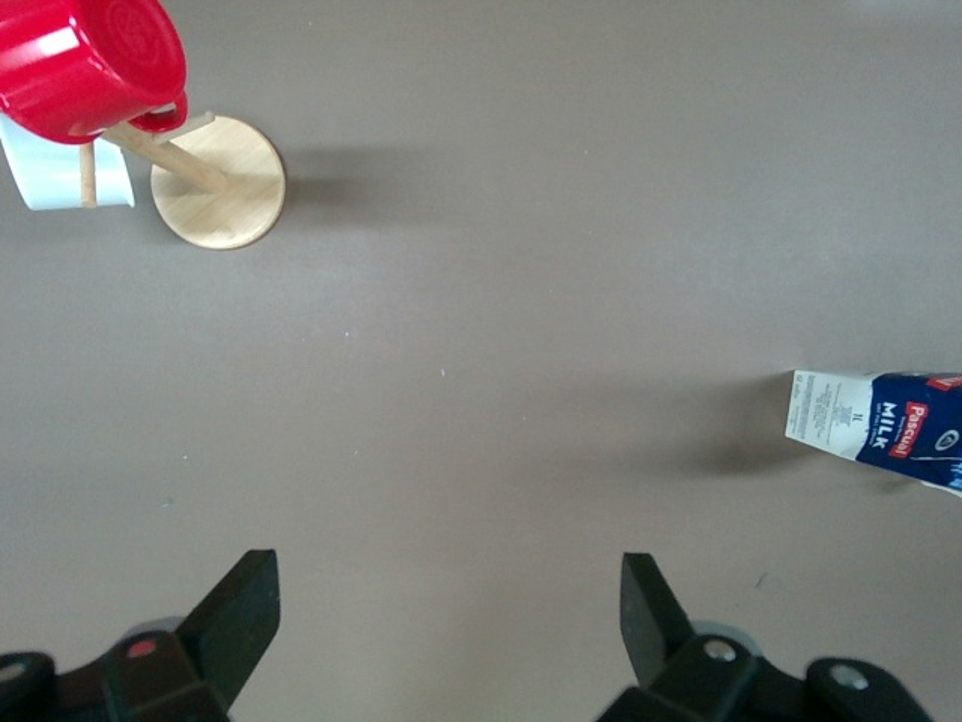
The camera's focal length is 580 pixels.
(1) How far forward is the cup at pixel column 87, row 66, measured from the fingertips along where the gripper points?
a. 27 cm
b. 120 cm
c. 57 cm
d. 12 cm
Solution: d. 12 cm
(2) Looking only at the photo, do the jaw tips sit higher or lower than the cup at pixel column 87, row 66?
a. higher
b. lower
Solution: b. lower
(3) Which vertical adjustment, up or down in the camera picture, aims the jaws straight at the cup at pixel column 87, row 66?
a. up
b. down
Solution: a. up
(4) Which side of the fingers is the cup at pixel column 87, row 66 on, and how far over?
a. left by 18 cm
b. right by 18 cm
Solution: a. left by 18 cm
